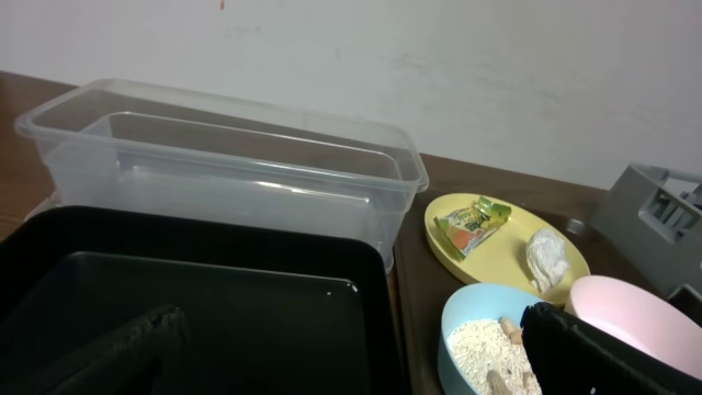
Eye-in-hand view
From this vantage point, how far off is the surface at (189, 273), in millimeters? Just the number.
298
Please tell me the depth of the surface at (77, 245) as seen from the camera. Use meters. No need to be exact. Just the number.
0.29
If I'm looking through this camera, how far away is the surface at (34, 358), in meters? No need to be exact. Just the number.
0.22
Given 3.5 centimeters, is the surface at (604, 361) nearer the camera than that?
no
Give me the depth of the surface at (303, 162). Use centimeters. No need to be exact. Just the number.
42
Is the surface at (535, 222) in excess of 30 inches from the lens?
no
